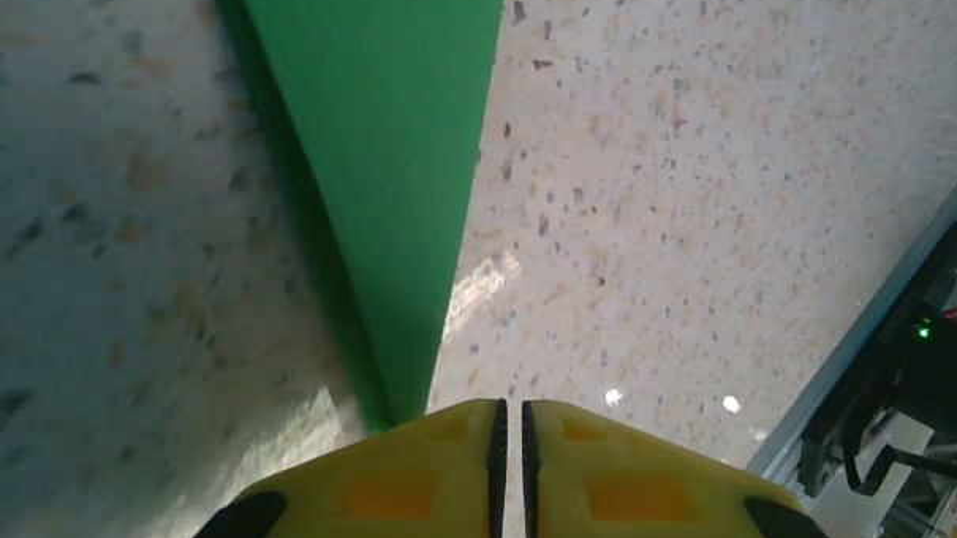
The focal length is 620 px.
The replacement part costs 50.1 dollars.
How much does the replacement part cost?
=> 50.1 dollars
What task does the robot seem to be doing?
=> Probably approaching the green object to grasp it.
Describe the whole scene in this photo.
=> A pair of yellow gripper fingers with dark tips reaches in from the bottom, close to a flat-faced green object. The object is on a pale speckled surface with some shiny reflections. Dark equipment with a small green light is visible at the right edge.
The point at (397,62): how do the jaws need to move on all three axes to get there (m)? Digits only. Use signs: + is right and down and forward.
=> -0.015, -0.053, +0.010
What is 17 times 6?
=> 102
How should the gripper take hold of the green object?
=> Close gently on its two opposite sides.
